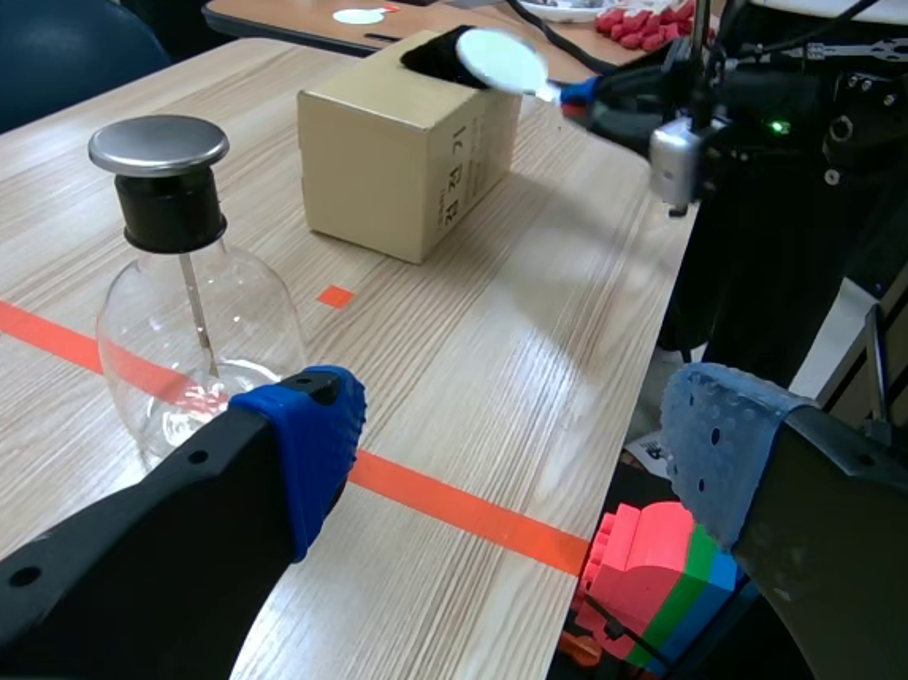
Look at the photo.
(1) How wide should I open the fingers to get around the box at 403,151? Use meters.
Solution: It measures about 0.148 m.
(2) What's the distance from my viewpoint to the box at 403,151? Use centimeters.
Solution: That's 39.9 cm.
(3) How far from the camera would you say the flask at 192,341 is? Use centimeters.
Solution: The camera is 26.5 cm from the flask at 192,341.
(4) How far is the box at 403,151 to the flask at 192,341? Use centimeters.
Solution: The distance is about 20.0 cm.
